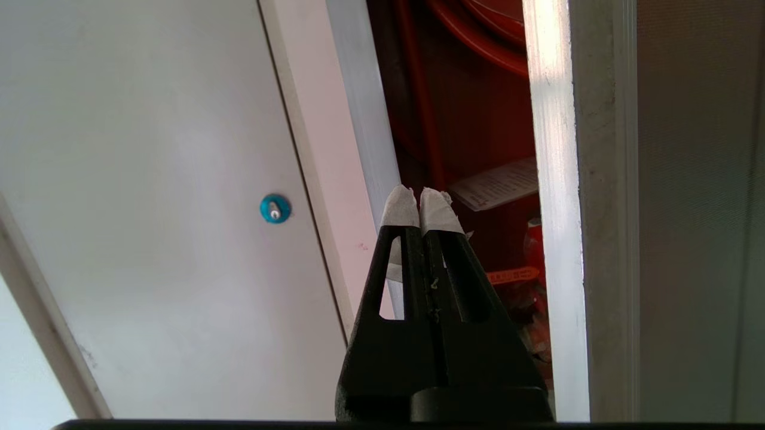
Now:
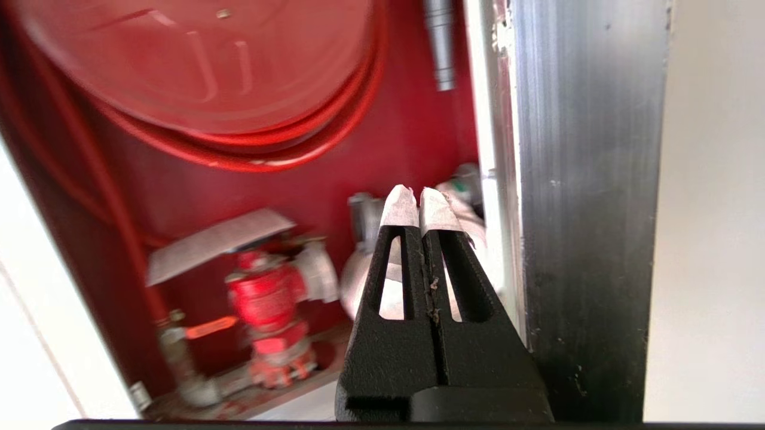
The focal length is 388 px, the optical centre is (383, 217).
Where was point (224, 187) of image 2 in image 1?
[524, 123]
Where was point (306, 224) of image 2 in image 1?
hidden
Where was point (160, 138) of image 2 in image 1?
[498, 48]
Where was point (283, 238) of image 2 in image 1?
hidden
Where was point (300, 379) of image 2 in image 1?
hidden
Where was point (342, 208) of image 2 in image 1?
hidden
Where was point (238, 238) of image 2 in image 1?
hidden
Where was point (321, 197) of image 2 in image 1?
hidden
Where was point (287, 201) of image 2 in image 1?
hidden
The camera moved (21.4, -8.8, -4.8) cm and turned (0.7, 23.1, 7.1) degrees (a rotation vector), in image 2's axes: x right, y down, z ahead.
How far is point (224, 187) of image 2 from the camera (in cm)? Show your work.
Match in image 1: (524, 123)
Lens distortion: small
With the camera's turn undone = (524, 123) rotated by (-0.7, -23.1, -7.1) degrees = (350, 127)
Parallax in x = 350 - 224 = 126 px
Pixels from centre = 350 - 383 = -33 px
Depth = (focal length * move right - pixels from centre * move ahead) / parallax = (388 * 21.4 - (-33) * (-4.8)) / 126 = (8303.2 - 158.4) / 126 = 8144.8 / 126 = 64.6 cm
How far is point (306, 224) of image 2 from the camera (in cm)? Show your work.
Match in image 1: hidden, so can't triangulate
Depth by eye ~ 71.0 cm
